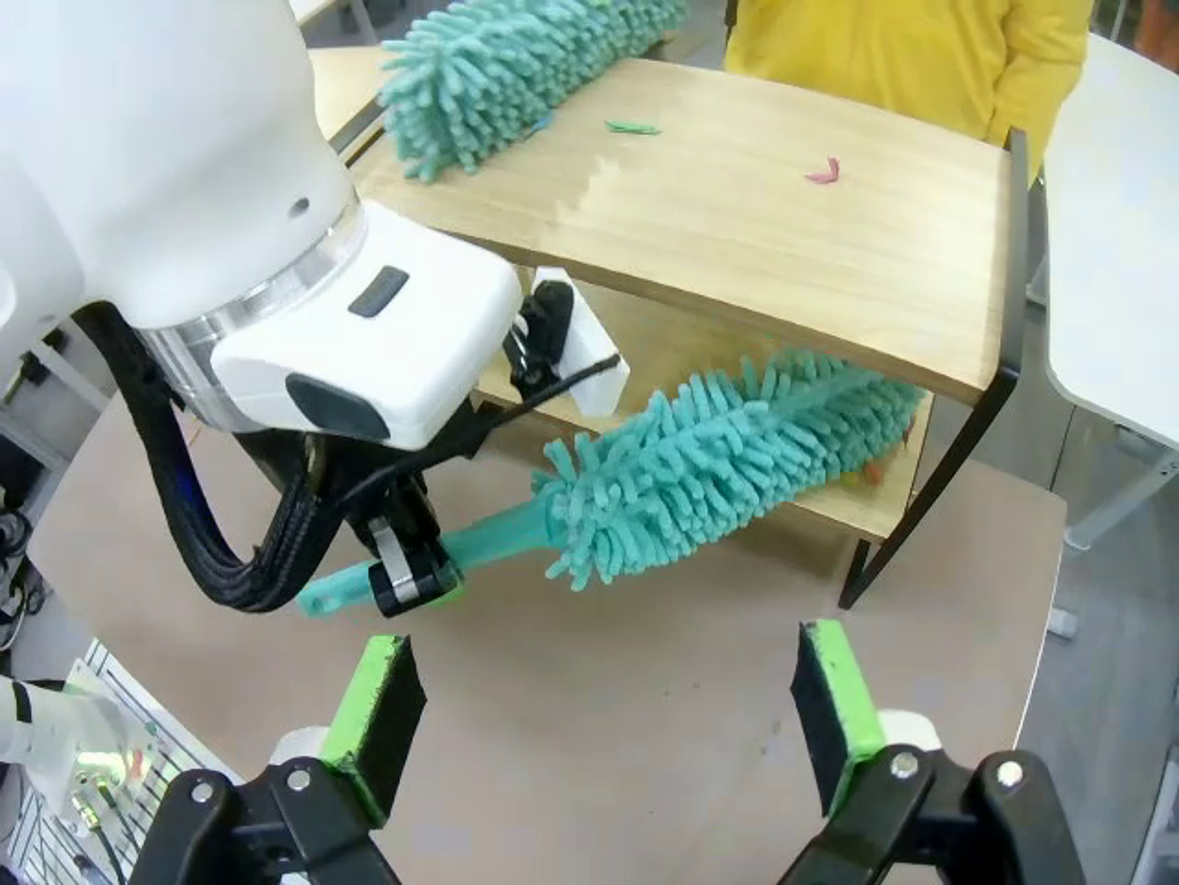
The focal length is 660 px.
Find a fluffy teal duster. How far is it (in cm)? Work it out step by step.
Location: (737, 452)
Endpoints: (650, 400), (716, 538)
Size in the image = √((716 − 650)² + (538 − 400)²) = 153 px
Physical size ≈ 8.8 cm
Depth = focal length × physical size ÷ size in the image = 660 × 8.8 ÷ 153 = 38.0 cm
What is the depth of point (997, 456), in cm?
141.3
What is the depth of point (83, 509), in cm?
73.1
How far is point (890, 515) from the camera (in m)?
0.42
